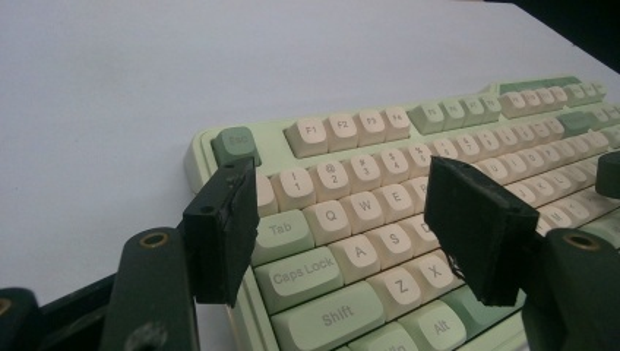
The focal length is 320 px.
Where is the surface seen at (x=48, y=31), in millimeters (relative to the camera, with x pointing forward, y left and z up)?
(221, 183, 101)

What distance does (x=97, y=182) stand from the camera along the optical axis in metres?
0.159

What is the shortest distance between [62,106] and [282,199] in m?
0.149

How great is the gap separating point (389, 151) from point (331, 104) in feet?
0.292

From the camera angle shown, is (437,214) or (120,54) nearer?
(437,214)

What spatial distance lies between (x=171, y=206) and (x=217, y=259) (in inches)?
4.05

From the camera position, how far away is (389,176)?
6.34 inches

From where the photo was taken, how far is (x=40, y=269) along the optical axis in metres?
0.129

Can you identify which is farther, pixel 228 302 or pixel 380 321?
pixel 380 321

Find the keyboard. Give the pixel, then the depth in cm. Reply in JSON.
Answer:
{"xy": [380, 212], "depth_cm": 14.7}

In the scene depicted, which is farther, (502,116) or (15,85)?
(502,116)

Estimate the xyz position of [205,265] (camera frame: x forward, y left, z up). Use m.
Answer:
(0.070, 0.023, -0.020)

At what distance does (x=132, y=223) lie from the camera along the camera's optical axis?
0.150 m

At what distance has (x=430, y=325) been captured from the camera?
0.120 metres

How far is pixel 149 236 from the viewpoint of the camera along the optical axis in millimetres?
70

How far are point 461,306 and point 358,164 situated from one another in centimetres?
7.5

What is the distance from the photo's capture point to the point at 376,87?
0.272 metres

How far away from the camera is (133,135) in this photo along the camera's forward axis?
7.16 inches
